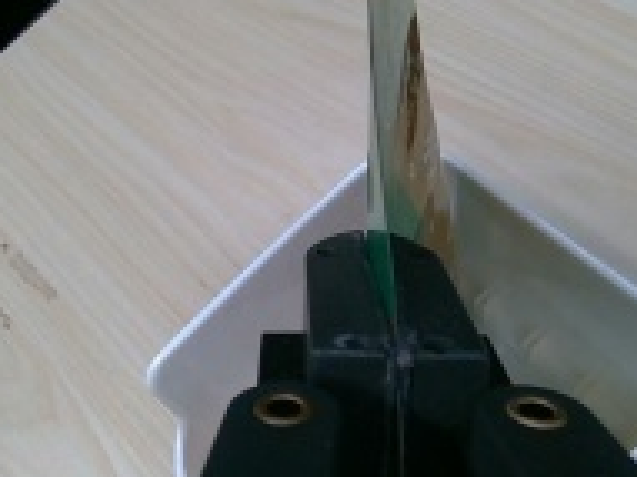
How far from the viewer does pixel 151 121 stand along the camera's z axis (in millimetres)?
395

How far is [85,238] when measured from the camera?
37.0 cm

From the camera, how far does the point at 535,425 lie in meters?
0.070

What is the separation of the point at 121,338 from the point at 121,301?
0.062 ft

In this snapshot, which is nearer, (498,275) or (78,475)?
(498,275)

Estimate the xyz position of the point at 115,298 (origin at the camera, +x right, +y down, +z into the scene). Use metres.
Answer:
(-0.099, 0.029, 0.351)

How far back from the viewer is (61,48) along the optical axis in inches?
17.11

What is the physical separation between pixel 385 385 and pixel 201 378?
0.176 m

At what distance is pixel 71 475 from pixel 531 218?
0.742 ft

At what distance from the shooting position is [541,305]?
0.259 metres

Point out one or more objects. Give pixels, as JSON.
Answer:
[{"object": "bag", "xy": [405, 121]}, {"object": "tray", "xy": [255, 321]}]

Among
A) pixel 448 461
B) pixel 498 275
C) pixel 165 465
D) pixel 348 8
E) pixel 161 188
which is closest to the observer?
pixel 448 461

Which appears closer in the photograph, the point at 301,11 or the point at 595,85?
the point at 595,85

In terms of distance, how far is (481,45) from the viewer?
37.2 cm

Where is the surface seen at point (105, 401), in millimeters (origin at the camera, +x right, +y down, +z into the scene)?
(-98, 75, 328)

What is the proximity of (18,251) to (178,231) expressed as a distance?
0.090 metres

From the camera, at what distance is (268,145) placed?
1.217 feet

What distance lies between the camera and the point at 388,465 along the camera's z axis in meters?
0.081
